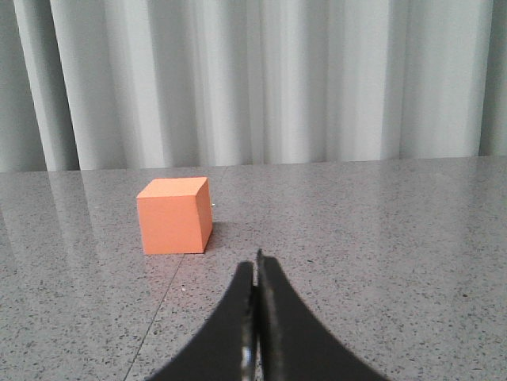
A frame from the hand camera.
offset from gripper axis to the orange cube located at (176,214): 0.08 m to the left, 0.09 m down
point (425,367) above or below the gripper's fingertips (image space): below
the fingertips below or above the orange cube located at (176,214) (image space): below
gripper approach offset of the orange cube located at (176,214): 0.25 m
